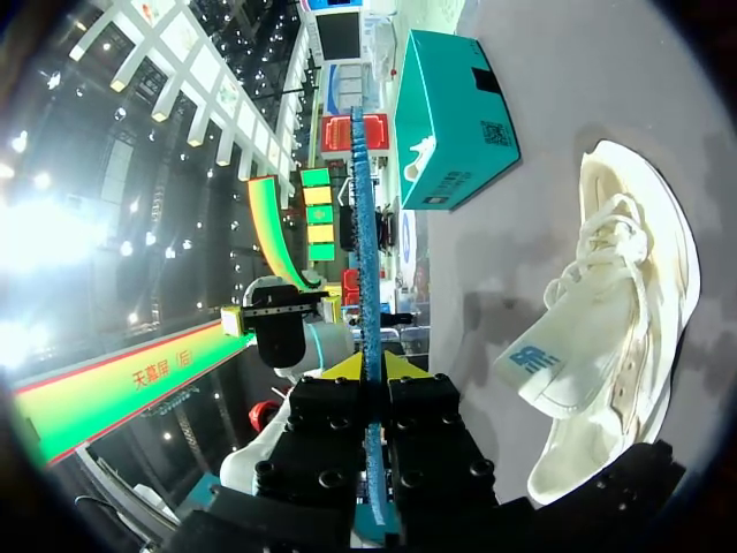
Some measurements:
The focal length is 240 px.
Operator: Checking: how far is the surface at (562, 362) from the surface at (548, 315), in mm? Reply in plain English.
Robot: Close to 44 mm.
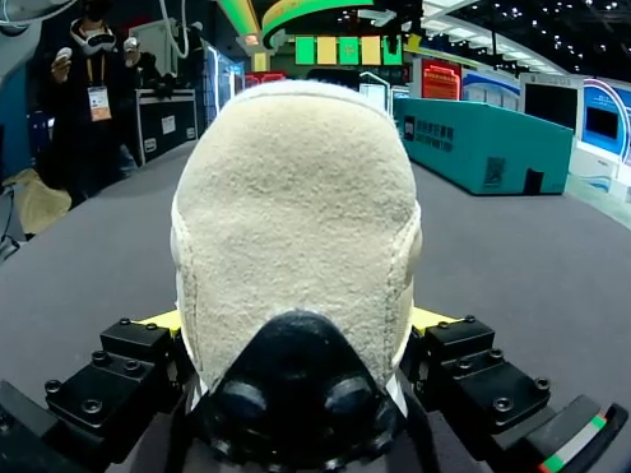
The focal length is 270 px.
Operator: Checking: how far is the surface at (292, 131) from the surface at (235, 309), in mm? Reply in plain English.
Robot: Close to 45 mm.
